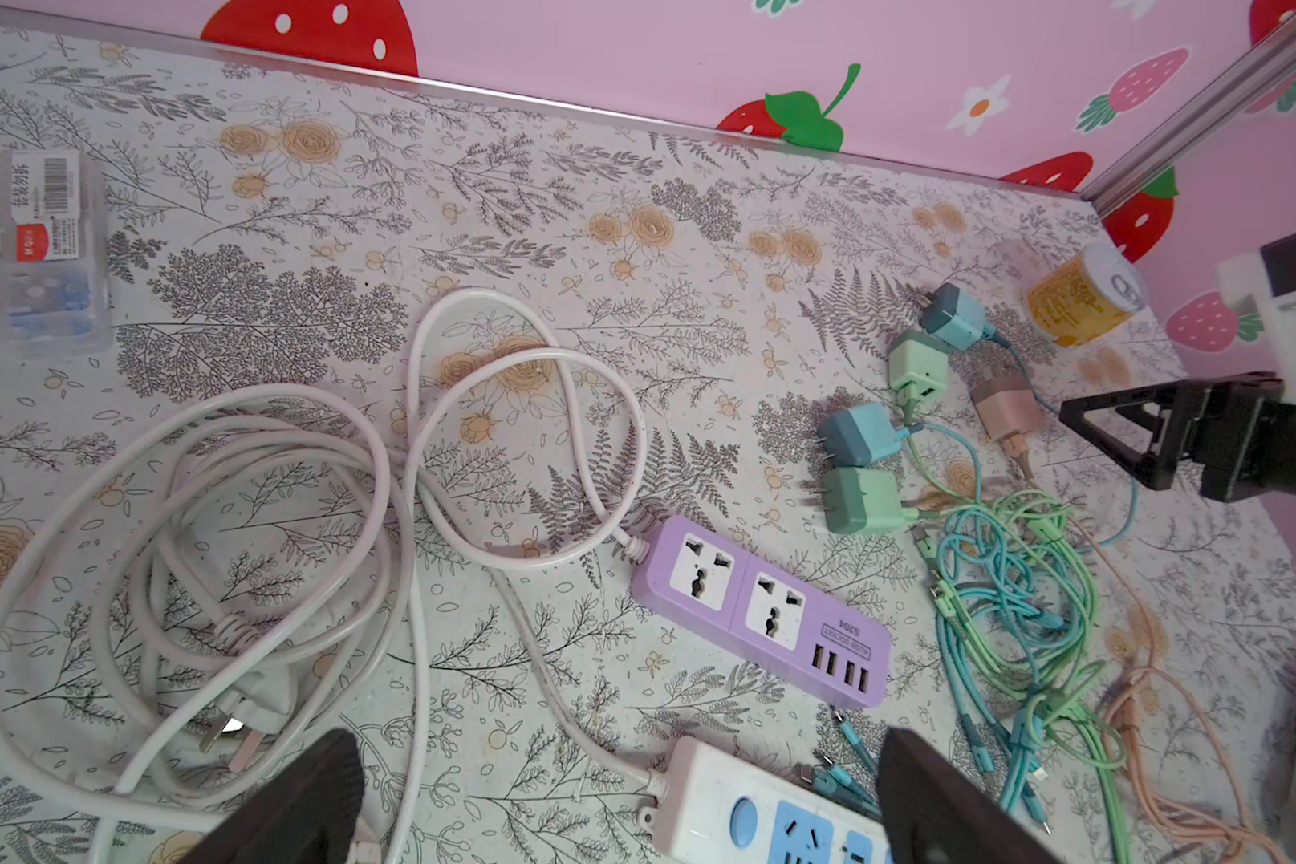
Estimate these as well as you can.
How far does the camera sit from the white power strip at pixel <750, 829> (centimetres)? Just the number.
27.3
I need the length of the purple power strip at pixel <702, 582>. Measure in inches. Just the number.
6.3
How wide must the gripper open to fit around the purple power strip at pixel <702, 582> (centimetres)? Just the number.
5.5
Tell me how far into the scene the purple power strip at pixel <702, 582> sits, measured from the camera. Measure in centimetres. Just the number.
31.7
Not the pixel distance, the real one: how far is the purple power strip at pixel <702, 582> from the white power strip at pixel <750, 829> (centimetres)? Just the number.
11.7
